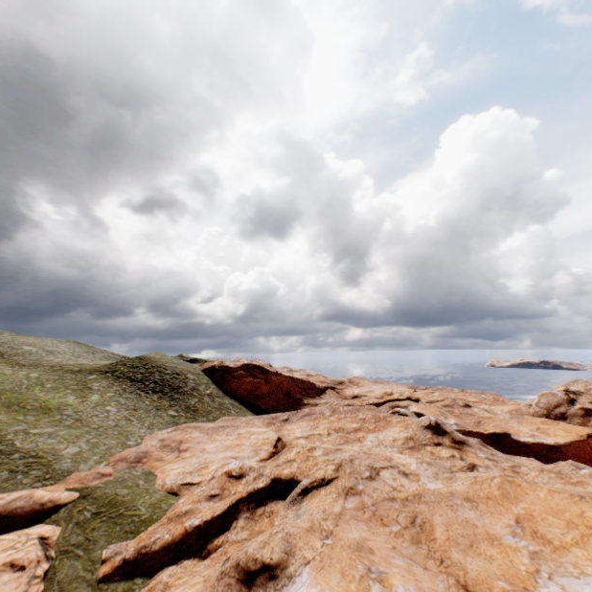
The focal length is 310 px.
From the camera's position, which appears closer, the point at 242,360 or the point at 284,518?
the point at 284,518

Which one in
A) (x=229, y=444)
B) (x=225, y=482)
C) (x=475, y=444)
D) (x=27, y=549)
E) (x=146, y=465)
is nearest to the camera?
(x=27, y=549)

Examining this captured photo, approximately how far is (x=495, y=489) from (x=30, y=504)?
31168 mm

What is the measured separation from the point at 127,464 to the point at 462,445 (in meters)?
34.1

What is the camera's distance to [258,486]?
23.0 m

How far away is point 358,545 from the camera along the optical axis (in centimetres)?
1624

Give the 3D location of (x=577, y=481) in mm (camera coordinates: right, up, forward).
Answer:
(24047, -15999, 26501)

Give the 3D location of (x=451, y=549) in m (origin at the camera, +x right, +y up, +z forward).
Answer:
(8.70, -14.28, 17.30)

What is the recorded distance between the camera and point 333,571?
14134 mm

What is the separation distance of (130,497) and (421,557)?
66.3 ft

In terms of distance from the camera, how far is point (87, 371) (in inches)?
1973

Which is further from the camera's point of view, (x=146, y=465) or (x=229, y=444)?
(x=229, y=444)

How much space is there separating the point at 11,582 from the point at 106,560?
437cm

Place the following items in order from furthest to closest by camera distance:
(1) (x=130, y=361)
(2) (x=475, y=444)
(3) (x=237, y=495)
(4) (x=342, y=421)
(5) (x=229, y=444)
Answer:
1. (1) (x=130, y=361)
2. (4) (x=342, y=421)
3. (2) (x=475, y=444)
4. (5) (x=229, y=444)
5. (3) (x=237, y=495)

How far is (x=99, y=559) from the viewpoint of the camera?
1808 cm

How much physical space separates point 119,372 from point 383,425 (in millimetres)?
40904

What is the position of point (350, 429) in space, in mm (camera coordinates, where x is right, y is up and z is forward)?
(7018, -17630, 40134)

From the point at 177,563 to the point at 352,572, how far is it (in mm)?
10928

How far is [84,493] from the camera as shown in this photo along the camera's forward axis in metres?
22.3

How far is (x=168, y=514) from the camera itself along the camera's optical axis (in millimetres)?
21599

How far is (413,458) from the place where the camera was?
1147 inches

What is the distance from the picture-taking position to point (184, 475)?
86.6ft

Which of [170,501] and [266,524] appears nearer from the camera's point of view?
[266,524]
